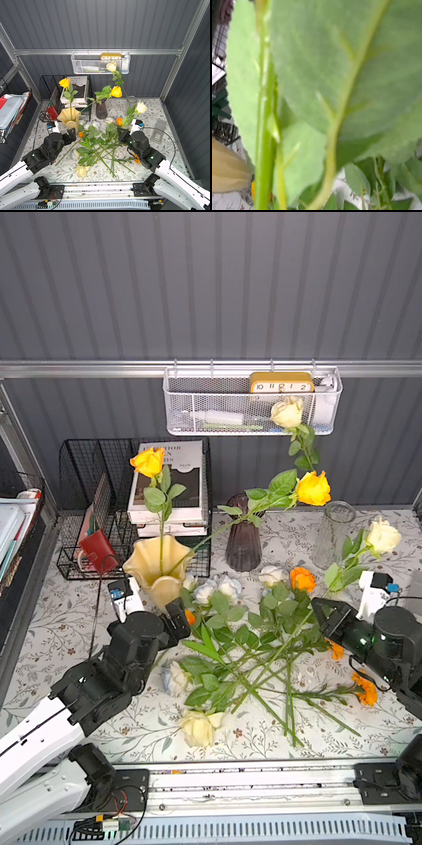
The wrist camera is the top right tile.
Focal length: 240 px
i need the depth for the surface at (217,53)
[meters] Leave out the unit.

0.366

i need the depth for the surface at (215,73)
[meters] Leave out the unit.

0.394

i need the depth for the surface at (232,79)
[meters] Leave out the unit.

0.079

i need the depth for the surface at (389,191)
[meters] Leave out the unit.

0.293

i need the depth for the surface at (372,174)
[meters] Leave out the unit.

0.301

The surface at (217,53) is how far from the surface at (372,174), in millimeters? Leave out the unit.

275

